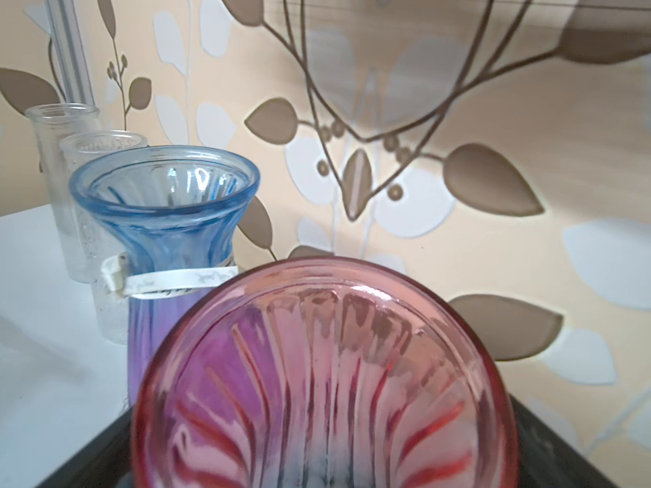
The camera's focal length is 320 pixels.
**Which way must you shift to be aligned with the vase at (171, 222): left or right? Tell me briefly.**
Left, I think.

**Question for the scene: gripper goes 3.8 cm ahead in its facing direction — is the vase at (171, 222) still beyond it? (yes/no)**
yes

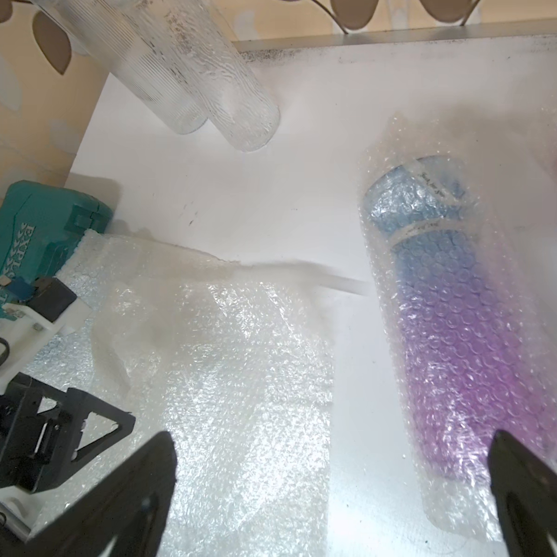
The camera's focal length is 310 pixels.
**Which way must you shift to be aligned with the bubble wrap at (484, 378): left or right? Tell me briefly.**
Right, I think.

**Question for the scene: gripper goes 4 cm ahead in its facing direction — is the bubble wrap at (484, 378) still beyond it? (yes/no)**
yes

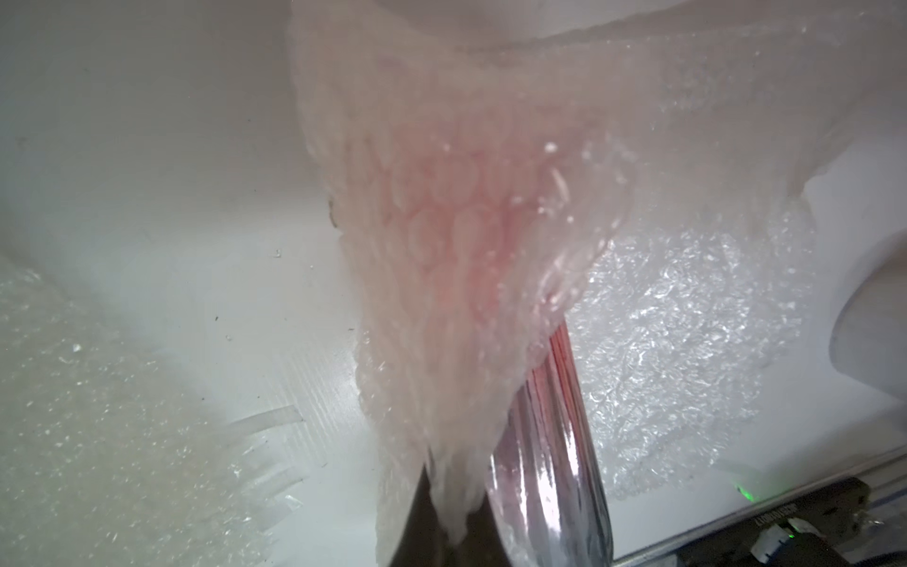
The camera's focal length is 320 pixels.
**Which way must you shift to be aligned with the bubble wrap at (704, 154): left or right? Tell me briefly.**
Right, I think.

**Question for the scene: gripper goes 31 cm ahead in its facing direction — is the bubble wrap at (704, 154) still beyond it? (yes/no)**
no

